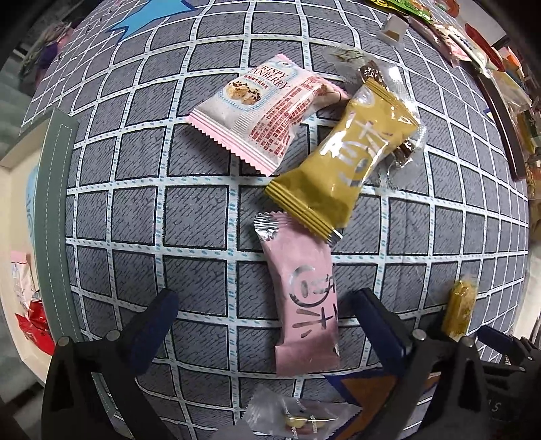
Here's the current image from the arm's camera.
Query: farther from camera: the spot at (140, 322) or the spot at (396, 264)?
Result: The spot at (396, 264) is more distant.
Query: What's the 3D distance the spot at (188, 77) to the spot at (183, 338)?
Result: About 17.3 cm, straight-line.
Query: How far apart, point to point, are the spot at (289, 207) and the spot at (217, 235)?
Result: Approximately 4.2 cm.
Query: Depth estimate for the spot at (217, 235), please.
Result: Approximately 10.9 cm.
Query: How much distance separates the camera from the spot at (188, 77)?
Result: It's 10.4 cm away.
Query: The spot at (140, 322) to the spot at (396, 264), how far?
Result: The distance is about 14.3 cm.
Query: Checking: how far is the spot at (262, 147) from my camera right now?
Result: Maybe 8.9 cm.
